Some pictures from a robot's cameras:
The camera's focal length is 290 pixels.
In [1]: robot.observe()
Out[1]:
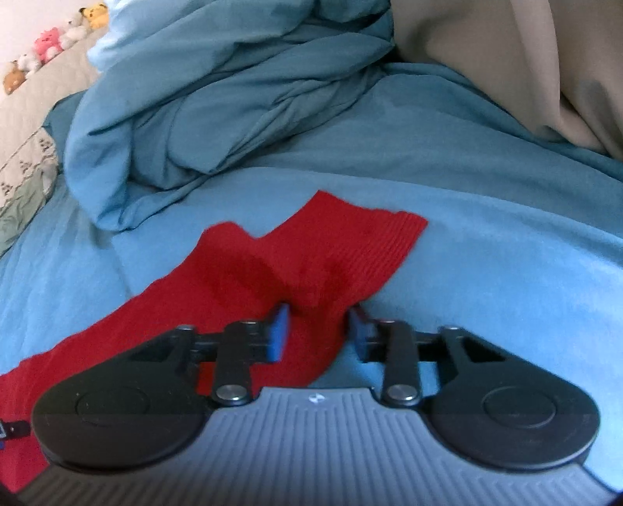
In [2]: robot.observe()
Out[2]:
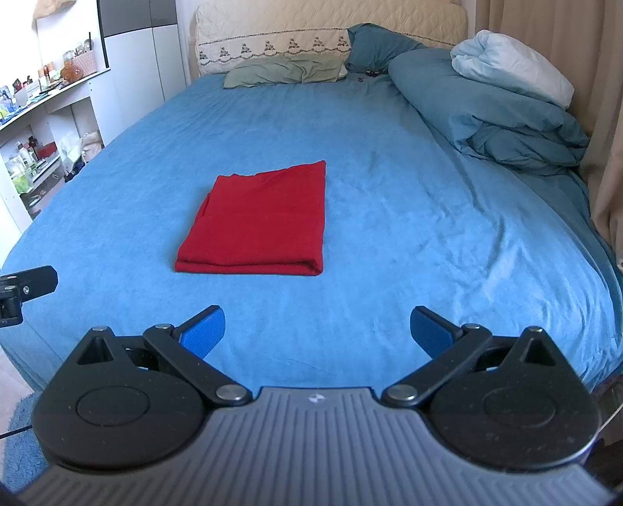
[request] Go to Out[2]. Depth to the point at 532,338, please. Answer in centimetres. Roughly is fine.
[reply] 7 centimeters
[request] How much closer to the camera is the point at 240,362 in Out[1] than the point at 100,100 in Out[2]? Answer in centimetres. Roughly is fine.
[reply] 78 centimeters
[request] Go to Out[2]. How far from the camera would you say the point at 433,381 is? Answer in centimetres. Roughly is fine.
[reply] 6 centimeters
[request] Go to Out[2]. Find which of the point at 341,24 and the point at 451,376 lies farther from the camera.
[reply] The point at 341,24
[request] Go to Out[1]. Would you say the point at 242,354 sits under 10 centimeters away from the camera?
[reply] Yes
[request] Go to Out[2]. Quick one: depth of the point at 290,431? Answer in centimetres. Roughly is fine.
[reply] 5 centimeters
